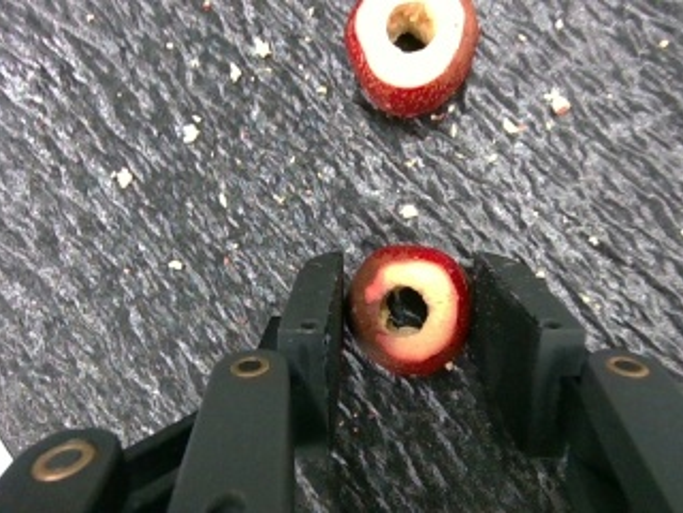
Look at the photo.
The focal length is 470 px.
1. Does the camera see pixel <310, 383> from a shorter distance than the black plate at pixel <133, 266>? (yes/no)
Yes.
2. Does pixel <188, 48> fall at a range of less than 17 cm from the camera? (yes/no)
Yes.
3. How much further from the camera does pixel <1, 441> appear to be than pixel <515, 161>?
Roughly 2.9 cm.
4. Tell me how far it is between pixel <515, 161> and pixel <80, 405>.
Roughly 12.6 cm.
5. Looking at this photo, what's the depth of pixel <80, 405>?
Roughly 12.2 cm.
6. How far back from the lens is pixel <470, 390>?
Roughly 10.9 cm.
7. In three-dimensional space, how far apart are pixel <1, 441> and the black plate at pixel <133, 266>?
Roughly 6.9 cm.
